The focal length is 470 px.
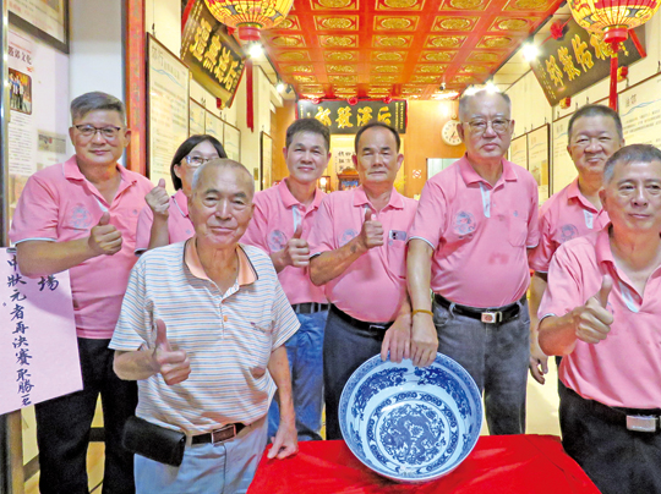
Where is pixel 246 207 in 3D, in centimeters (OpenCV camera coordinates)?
(-23, -11, 135)

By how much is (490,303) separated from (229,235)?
106 cm

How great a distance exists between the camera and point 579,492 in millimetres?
1083

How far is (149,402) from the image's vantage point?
4.56ft

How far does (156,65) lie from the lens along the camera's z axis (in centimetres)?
349

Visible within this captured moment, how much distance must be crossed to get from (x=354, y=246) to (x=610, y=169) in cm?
85

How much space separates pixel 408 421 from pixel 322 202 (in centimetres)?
105

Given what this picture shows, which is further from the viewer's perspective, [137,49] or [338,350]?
[137,49]

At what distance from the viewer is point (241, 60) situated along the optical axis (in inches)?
232

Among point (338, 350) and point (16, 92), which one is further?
point (16, 92)

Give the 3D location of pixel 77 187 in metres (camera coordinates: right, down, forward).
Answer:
(-0.98, -0.24, 1.91)

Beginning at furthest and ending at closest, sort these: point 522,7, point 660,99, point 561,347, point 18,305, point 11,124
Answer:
point 522,7
point 660,99
point 11,124
point 18,305
point 561,347

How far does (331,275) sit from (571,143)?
3.88 feet

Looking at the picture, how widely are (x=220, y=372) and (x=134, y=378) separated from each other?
0.70 ft

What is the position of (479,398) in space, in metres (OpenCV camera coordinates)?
(0.41, 0.41, 1.30)

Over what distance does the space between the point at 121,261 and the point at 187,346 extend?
84cm

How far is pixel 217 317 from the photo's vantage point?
52.5 inches

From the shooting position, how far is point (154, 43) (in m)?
3.45

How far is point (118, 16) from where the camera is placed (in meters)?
3.05

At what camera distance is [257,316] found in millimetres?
1394

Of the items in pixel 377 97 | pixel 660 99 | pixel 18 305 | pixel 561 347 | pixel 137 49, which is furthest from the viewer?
pixel 377 97

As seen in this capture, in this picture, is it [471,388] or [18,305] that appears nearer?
[471,388]

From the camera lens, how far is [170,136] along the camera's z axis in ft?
13.0
